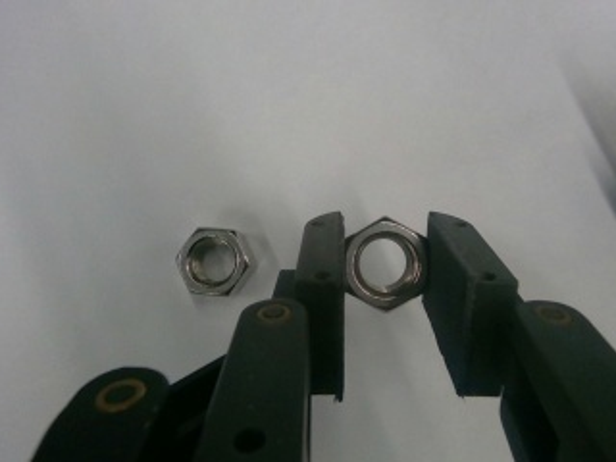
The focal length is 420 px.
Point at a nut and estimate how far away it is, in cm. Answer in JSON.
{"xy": [208, 239], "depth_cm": 13.0}
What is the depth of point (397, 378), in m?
0.136
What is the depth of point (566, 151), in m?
0.147
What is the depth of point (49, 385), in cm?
13.3
